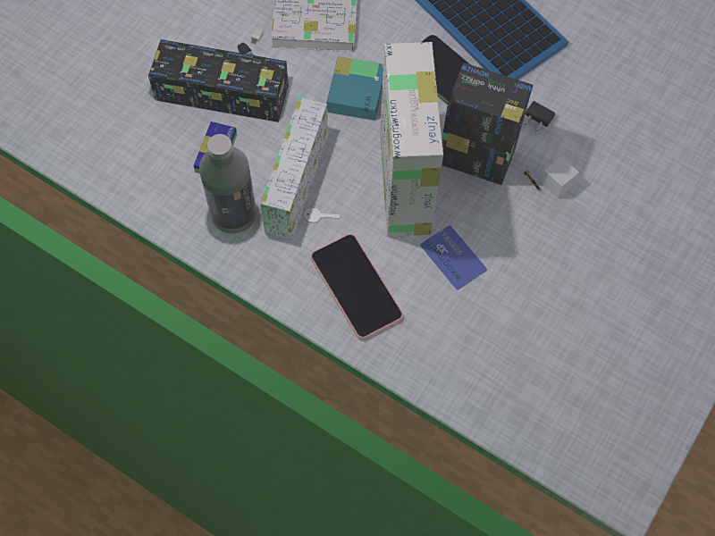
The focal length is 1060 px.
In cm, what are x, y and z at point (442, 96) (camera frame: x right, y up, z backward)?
(12.7, 25.4, -156.9)

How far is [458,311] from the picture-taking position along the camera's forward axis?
4.702ft

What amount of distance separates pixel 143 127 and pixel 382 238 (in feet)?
1.292

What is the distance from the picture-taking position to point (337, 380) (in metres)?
2.338

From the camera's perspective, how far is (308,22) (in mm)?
1604

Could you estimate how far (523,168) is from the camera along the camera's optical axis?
5.014 ft

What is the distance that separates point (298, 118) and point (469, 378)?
0.426 metres

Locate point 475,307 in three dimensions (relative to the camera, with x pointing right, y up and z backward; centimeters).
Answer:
(16.0, -5.4, -143.6)

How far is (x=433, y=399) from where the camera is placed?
138.0 centimetres

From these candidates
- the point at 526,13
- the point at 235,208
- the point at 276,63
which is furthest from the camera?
the point at 526,13

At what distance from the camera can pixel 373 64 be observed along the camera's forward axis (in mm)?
1567

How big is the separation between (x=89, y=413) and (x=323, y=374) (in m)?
0.706

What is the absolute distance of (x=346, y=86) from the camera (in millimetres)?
1551

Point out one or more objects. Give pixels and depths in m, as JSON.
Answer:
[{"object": "bottle", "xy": [228, 186], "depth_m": 1.361}, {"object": "box", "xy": [295, 168], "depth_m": 1.426}, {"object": "card", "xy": [453, 257], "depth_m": 1.466}]

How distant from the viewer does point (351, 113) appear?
1.555 metres

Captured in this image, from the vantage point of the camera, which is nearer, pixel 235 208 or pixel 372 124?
pixel 235 208

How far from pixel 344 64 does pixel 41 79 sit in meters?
0.455

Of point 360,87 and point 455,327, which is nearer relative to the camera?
point 455,327
